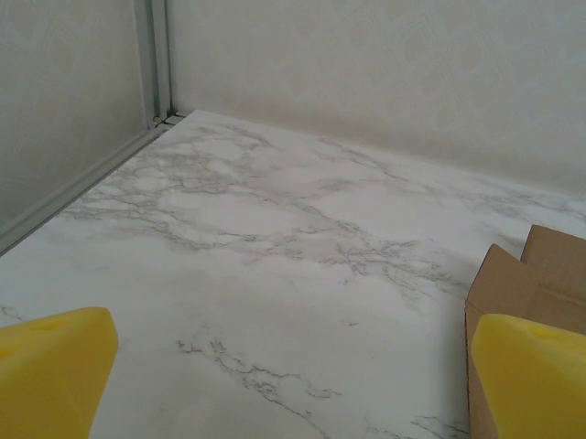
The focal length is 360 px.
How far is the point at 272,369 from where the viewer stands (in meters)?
0.21

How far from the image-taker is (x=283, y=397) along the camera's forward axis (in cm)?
19.4

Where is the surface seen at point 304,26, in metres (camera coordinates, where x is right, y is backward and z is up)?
(0.015, -0.422, 0.227)

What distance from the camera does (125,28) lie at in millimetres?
407

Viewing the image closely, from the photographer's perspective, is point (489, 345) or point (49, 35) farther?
point (49, 35)

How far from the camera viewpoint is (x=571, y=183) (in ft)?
1.49

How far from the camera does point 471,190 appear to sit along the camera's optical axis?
16.10 inches

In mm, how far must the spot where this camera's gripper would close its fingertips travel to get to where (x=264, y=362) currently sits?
128

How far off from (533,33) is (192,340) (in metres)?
0.44

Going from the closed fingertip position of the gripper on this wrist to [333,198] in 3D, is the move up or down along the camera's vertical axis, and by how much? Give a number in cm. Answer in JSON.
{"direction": "up", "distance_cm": 5.0}

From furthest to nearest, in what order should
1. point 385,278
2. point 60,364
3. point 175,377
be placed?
point 385,278 > point 175,377 > point 60,364

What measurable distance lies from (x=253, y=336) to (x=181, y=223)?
0.397 ft

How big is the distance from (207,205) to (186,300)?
0.11 m

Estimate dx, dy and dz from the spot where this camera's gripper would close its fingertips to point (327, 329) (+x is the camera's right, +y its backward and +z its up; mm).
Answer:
(22, -138, -43)

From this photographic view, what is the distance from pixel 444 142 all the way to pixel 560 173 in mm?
151

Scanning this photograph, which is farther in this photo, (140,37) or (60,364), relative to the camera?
(140,37)

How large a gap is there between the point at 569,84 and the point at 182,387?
18.91 inches

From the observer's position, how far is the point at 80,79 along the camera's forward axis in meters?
0.35

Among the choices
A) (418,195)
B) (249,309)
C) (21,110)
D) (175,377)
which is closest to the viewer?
(175,377)

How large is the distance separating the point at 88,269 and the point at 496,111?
17.97 inches

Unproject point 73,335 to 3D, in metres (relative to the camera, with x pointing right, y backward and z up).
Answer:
(-0.048, -0.078, -0.026)

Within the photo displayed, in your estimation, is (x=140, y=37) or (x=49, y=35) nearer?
(x=49, y=35)

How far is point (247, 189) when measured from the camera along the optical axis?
1.143ft

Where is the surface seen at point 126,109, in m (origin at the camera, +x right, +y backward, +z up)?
(-0.201, -0.433, 0.132)

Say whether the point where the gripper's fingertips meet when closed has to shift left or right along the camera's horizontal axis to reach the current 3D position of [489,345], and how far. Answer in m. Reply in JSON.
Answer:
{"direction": "right", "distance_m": 0.048}

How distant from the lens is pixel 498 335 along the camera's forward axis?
0.275 feet

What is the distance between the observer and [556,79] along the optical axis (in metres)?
0.39
